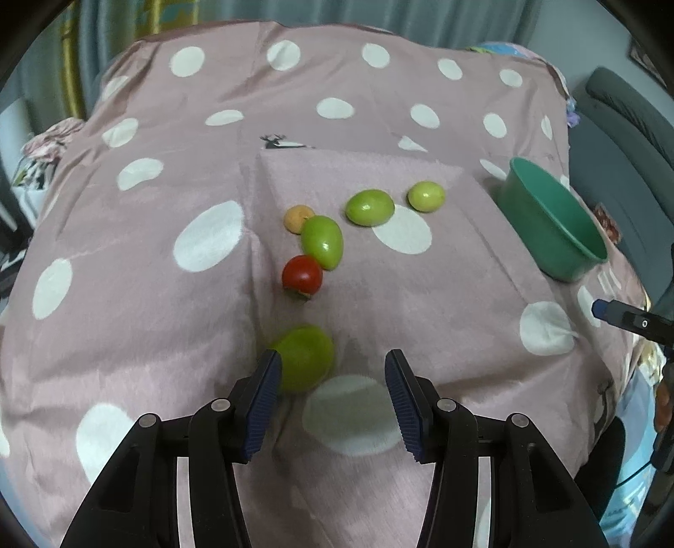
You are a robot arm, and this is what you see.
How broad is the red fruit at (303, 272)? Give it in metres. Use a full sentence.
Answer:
From the image, the width of the red fruit at (303, 272) is estimated at 0.029 m.
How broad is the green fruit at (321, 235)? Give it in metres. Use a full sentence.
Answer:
From the image, the width of the green fruit at (321, 235) is estimated at 0.033 m.
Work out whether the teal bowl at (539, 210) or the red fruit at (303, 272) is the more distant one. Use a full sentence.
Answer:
Of the pair the teal bowl at (539, 210) and the red fruit at (303, 272), the one farther out is the teal bowl.
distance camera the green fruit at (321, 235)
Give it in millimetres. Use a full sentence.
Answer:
In camera coordinates, the green fruit at (321, 235) has a depth of 196 mm.
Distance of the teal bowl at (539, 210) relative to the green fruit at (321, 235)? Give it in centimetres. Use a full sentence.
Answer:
In the real scene, the green fruit at (321, 235) and the teal bowl at (539, 210) are separated by 24.9 cm, point to point.
